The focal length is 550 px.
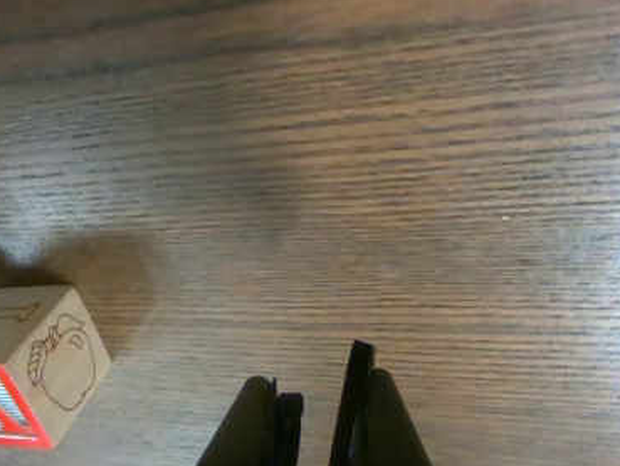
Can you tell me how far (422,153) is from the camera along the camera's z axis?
107 mm

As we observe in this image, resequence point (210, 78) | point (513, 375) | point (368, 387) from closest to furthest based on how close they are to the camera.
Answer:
point (368, 387) < point (210, 78) < point (513, 375)

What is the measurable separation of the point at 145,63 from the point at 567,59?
3.11 inches

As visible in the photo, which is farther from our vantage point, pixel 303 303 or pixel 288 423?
pixel 303 303

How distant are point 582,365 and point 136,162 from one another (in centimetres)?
11.0

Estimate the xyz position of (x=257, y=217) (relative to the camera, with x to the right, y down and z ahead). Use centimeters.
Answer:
(-1.2, -0.4, 12.3)

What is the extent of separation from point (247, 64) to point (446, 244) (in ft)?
0.181

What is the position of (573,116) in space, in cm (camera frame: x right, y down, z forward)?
(4.7, -2.1, 9.8)

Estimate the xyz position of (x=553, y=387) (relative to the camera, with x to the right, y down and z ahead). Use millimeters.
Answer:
(57, 36, 132)

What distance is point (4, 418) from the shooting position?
5.33 inches

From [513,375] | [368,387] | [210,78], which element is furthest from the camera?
[513,375]

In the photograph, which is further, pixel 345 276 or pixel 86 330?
pixel 86 330

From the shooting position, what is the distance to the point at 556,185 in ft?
0.345

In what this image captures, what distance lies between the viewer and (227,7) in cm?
9.9

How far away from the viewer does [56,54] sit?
11.2 centimetres

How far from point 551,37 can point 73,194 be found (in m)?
0.109

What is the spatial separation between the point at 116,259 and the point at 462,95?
0.093 meters

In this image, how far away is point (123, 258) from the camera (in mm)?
139

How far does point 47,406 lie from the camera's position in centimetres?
13.6

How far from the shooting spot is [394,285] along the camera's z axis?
0.125 meters

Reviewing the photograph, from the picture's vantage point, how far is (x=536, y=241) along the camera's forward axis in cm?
11.2

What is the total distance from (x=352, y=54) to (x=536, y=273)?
0.194 feet

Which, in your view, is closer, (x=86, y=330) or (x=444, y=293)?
(x=444, y=293)
